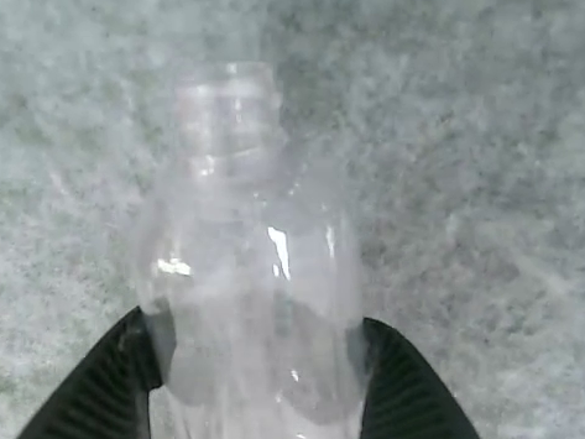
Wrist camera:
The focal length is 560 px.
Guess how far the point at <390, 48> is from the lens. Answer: 5.4 inches
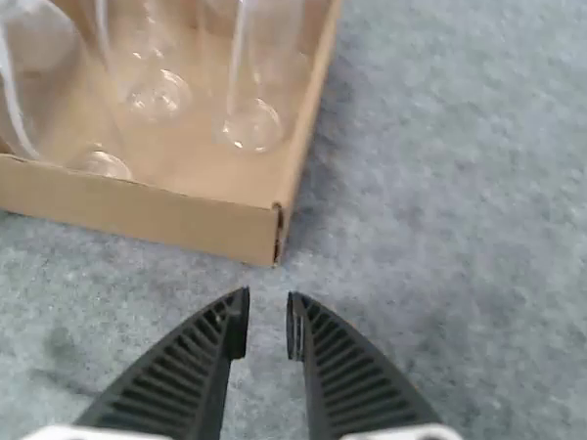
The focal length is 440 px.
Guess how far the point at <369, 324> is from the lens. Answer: 8.0 inches
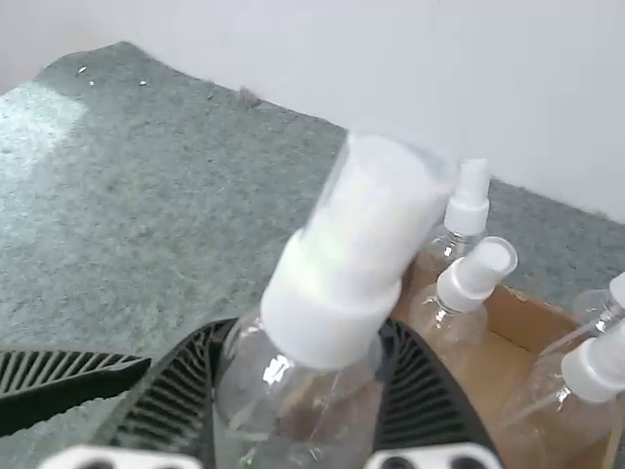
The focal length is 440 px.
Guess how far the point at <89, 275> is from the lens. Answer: 14.5 inches
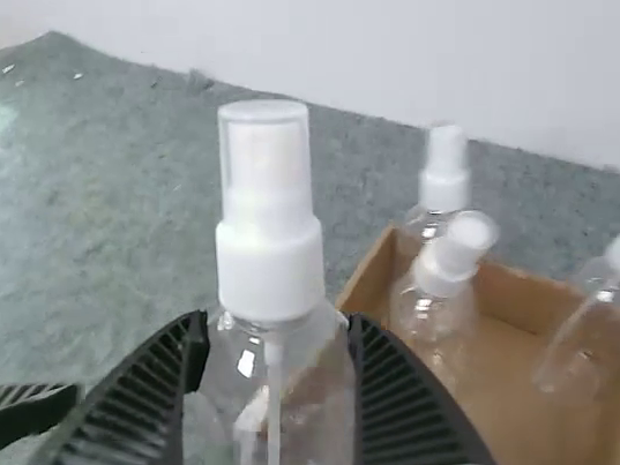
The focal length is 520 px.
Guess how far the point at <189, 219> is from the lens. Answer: 16.9 inches
